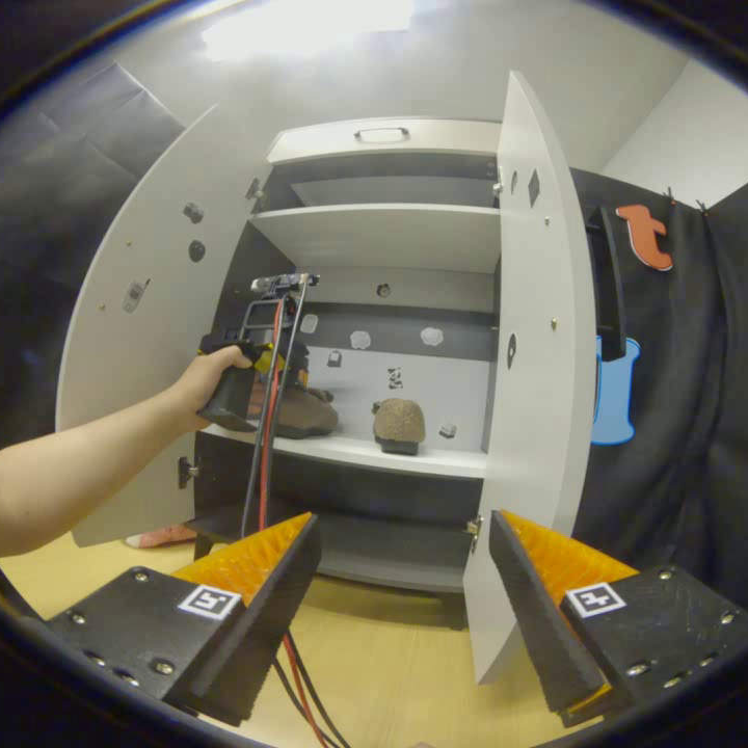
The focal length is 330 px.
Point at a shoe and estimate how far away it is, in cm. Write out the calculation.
Pixel: (400, 422)
Edge pixels: (373, 426), (424, 426)
Apparent size = 424 − 373 = 51 px
Real size ≈ 7.6 cm
Depth = focal length × real size / apparent size = 330 × 7.6 / 51 = 49.2 cm
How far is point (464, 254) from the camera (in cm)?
64.6
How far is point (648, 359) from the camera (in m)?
0.743
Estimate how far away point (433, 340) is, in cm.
73.1
